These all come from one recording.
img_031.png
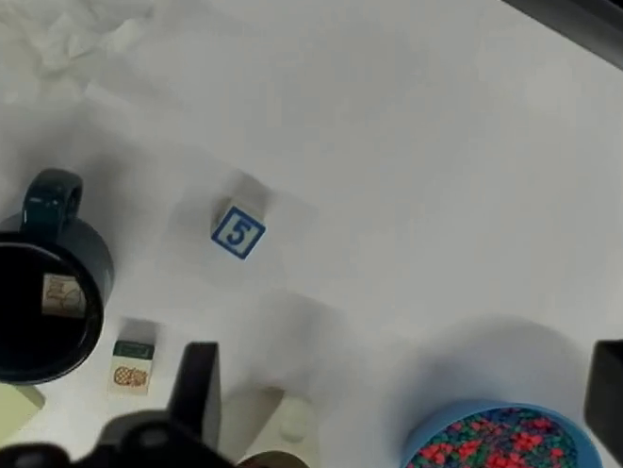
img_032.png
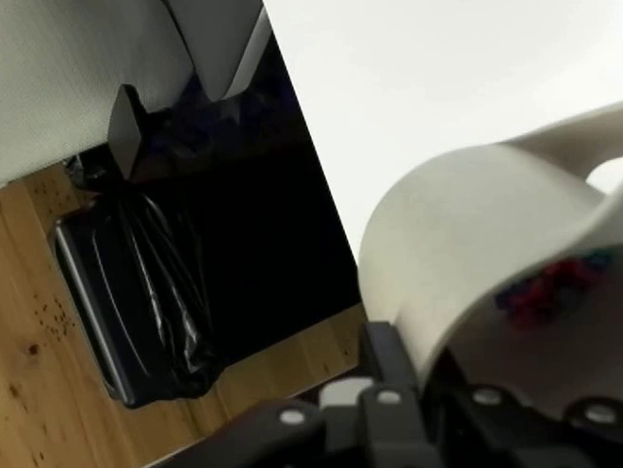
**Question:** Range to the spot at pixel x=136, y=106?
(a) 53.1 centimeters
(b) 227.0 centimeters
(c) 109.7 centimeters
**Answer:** c

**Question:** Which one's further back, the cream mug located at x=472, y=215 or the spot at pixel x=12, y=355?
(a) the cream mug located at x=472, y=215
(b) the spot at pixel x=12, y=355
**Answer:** b

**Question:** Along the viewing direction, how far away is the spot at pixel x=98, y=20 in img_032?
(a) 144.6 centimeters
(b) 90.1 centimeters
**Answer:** a

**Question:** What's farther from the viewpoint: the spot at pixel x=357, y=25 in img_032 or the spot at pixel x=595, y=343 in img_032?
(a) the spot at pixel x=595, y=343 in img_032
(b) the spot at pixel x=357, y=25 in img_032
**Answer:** b

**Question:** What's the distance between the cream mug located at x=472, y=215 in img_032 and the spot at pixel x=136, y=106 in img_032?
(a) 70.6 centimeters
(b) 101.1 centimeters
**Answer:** b

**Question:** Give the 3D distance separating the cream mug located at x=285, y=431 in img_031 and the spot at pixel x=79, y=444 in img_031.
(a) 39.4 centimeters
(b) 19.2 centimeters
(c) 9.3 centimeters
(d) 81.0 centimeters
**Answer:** b

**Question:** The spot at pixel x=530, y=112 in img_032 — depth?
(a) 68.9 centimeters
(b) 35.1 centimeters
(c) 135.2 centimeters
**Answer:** b

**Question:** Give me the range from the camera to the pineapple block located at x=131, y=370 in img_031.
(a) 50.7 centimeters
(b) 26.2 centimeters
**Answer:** a

